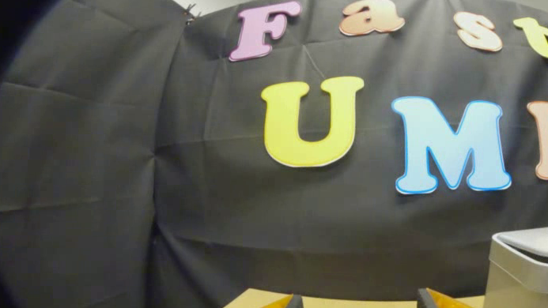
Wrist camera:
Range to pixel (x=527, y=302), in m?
About 0.167 m
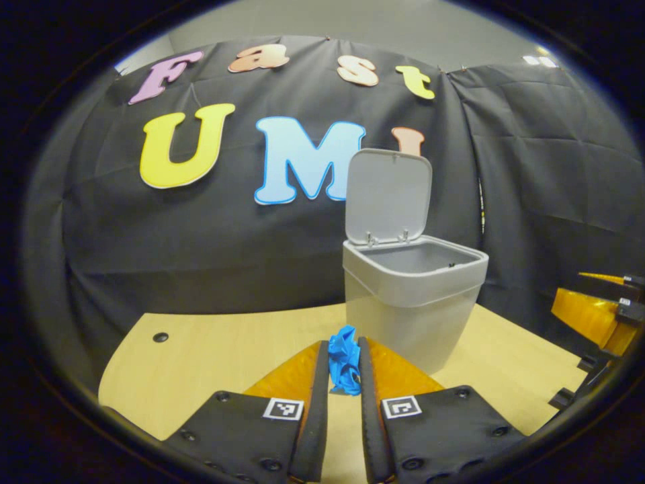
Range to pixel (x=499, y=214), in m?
About 0.791 m
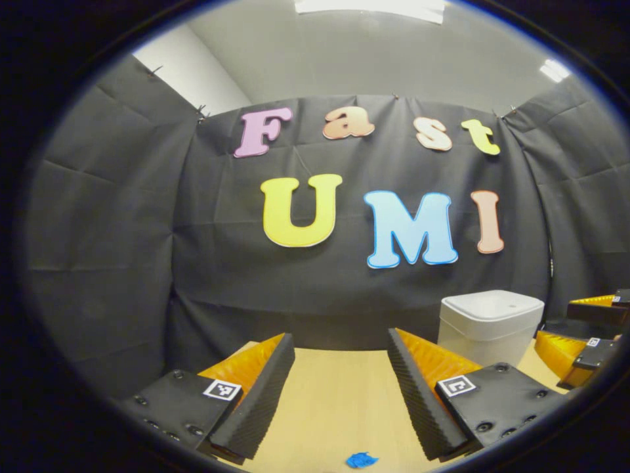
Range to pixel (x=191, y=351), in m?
About 0.878 m
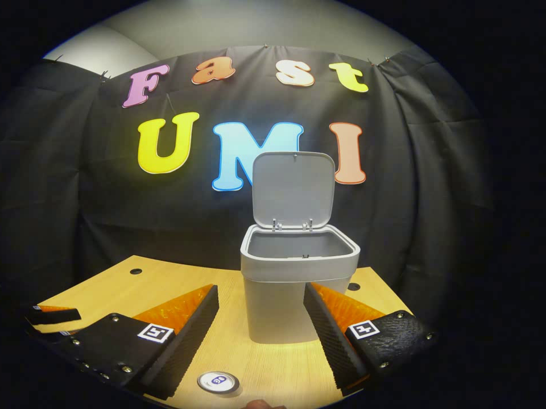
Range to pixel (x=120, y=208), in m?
About 0.590 m
